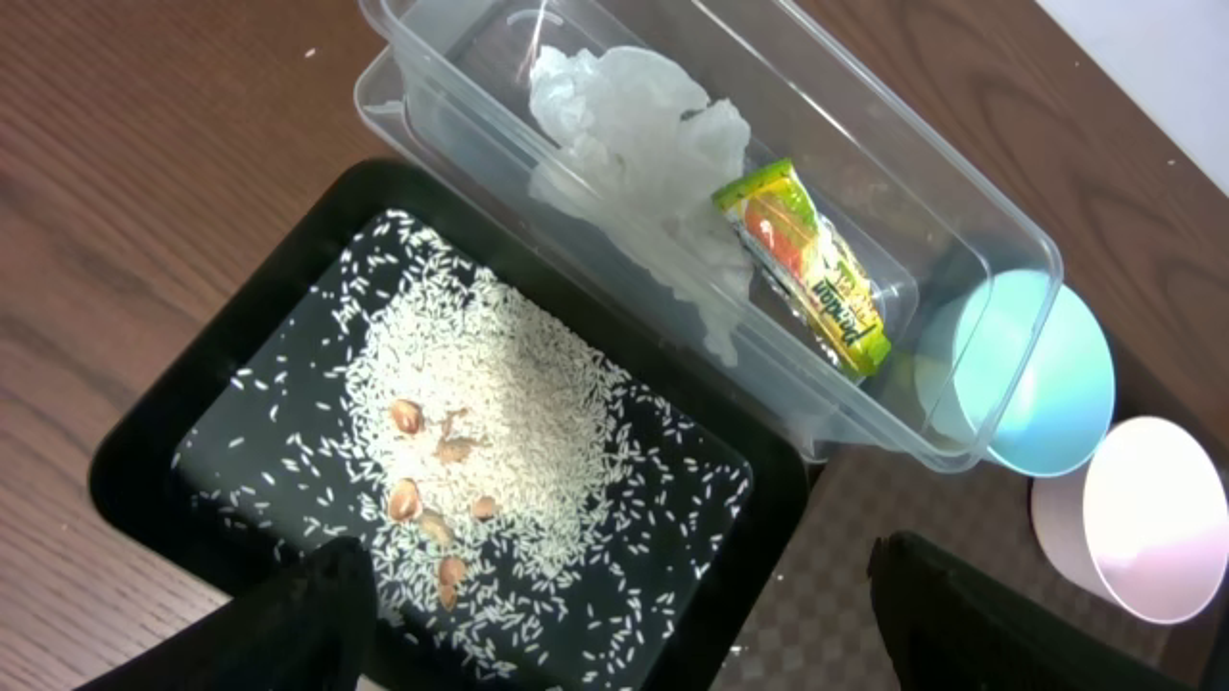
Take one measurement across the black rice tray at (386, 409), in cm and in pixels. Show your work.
Actual size ≈ 28.5 cm
Opposite edges: (217, 318), (732, 635)
Apparent size = √((732 − 217)² + (635 − 318)²) = 605 px
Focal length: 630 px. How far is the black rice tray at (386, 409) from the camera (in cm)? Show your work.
Depth = focal length × actual size / apparent size = 630 × 28.5 / 605 = 29.7 cm
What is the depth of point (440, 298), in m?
0.315
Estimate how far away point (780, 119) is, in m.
0.338
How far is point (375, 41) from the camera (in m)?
0.328
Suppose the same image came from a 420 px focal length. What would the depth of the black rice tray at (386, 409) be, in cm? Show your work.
Depth = focal length × actual size / apparent size = 420 × 28.5 / 605 = 19.8 cm
